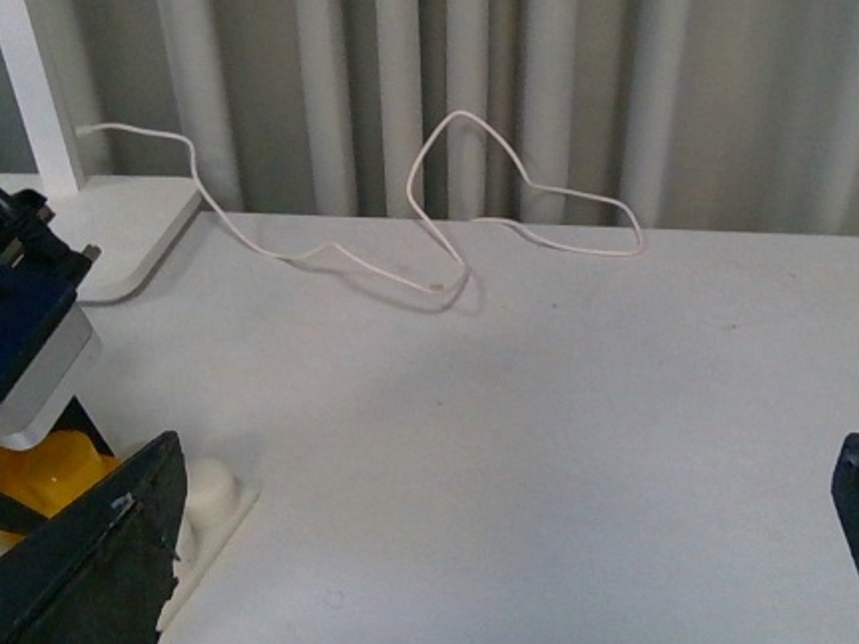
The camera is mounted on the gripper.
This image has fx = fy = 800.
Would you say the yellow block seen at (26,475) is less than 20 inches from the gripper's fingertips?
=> Yes.
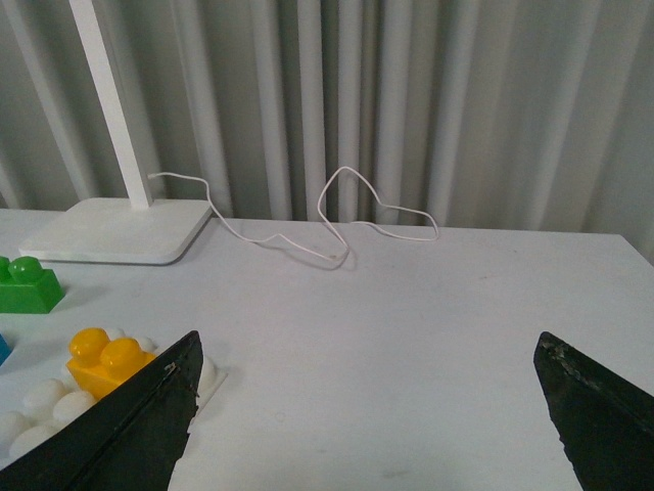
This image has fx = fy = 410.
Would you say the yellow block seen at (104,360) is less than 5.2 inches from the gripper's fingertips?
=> No.
